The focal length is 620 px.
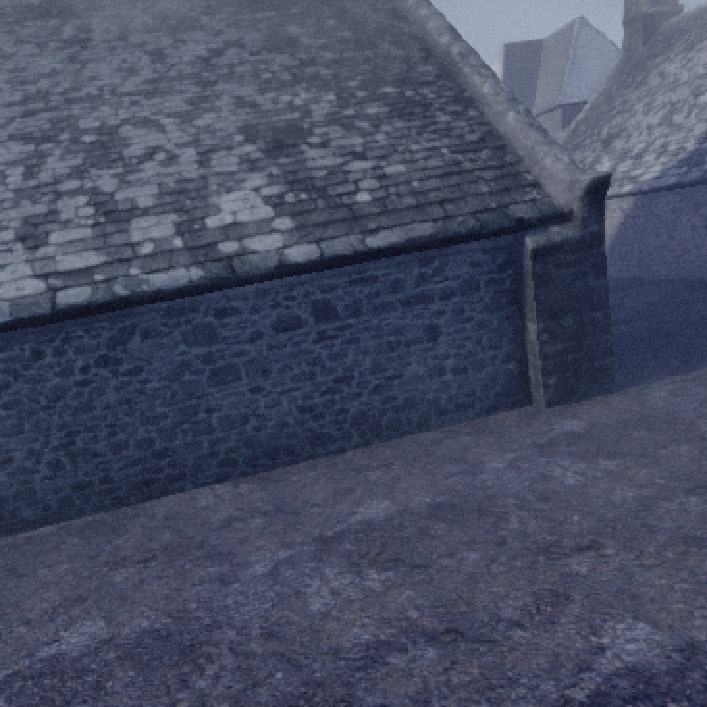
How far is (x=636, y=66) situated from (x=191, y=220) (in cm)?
2449

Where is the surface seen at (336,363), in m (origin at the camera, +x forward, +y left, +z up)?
(9.05, 0.26, -0.18)

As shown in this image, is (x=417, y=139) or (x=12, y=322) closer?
(x=12, y=322)

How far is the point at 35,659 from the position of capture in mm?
5206

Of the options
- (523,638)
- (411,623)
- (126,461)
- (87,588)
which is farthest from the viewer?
(126,461)

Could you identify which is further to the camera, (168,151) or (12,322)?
(168,151)

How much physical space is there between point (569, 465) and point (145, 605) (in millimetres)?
5039

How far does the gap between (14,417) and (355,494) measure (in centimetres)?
465

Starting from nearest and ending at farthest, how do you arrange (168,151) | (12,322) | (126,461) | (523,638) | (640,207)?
(523,638), (12,322), (126,461), (168,151), (640,207)

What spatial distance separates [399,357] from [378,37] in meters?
6.73

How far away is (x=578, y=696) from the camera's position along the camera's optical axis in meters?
3.85

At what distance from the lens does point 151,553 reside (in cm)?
692

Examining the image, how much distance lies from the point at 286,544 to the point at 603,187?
6729mm

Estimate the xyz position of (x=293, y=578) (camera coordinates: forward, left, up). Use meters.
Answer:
(5.86, 0.59, -2.22)

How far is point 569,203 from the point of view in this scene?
9.37m

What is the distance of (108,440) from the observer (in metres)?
8.38

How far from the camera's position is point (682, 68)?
23.2 meters

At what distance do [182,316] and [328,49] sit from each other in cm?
649

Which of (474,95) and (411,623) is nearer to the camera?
(411,623)

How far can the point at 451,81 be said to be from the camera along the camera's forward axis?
11.5 meters

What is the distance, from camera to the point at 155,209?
910 cm

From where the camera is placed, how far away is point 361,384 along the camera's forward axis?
362 inches

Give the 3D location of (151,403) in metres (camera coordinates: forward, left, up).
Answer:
(8.46, 2.82, -0.72)
